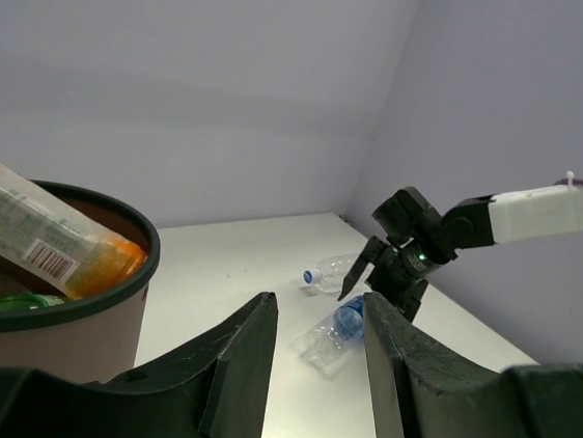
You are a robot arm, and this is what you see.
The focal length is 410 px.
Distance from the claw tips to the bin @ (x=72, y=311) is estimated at 192 mm.
